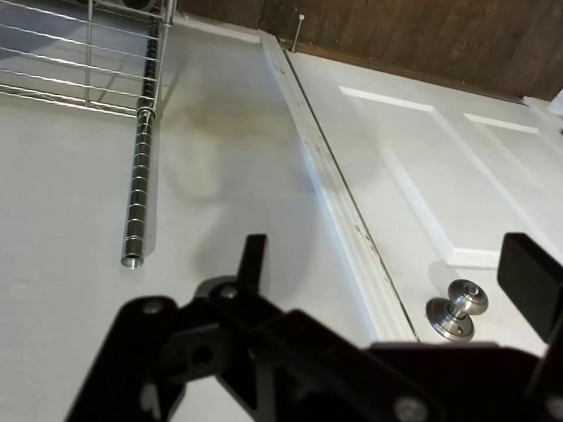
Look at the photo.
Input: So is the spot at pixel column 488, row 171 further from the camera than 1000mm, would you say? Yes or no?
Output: no
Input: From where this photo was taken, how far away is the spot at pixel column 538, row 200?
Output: approx. 713mm
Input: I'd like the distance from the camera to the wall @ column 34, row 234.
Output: approx. 370mm
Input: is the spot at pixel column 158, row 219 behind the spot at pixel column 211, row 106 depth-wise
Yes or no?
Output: no
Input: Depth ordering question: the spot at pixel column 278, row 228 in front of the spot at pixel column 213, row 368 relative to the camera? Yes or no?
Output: no
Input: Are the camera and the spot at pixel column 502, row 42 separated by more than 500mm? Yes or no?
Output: yes
